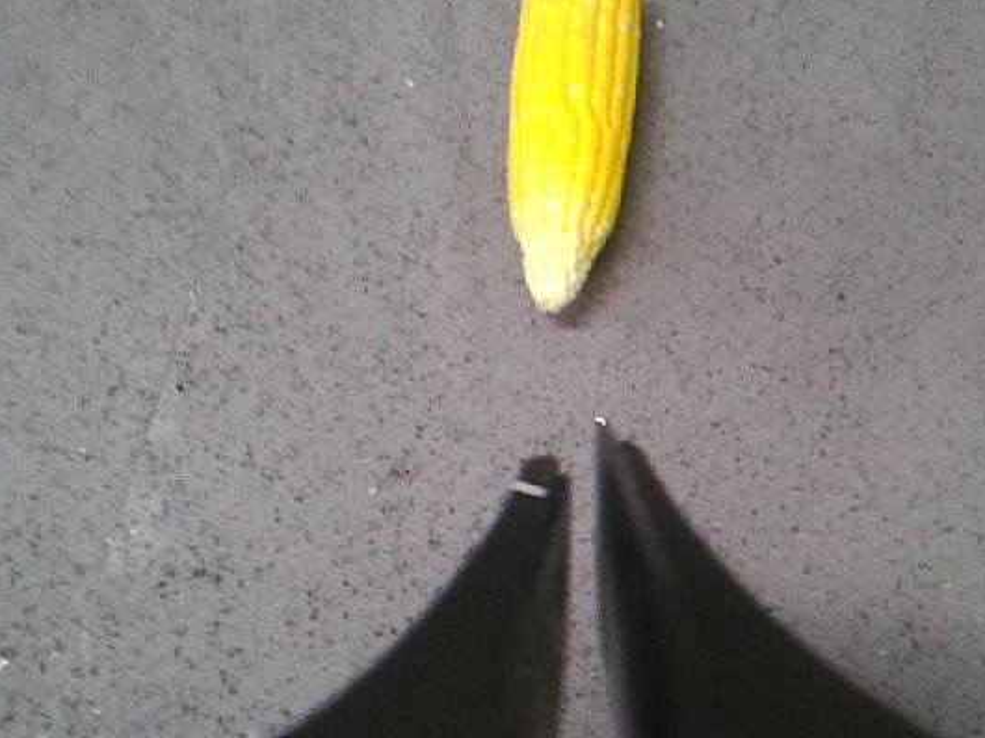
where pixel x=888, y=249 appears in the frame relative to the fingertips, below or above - above
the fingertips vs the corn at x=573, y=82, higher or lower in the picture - lower
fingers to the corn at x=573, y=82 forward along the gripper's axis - 24.9 cm
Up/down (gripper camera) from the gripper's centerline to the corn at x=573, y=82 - up
